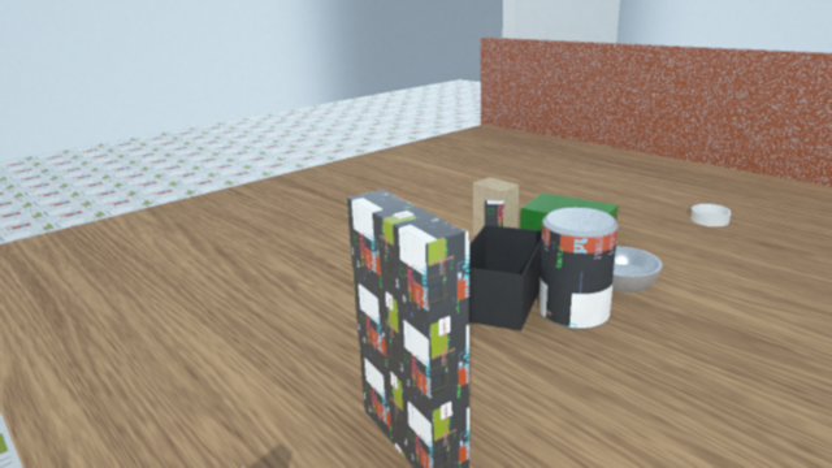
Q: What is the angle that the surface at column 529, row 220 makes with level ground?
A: 90 deg
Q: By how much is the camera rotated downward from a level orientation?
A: 22 deg
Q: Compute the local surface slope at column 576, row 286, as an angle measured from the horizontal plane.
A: 90 deg
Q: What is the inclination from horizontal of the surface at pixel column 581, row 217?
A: 0 deg
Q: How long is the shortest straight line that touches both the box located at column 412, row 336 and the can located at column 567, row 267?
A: 20 centimeters
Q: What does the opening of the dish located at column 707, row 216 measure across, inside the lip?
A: 5 centimeters
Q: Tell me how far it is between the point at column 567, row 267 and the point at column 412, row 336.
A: 25 centimeters
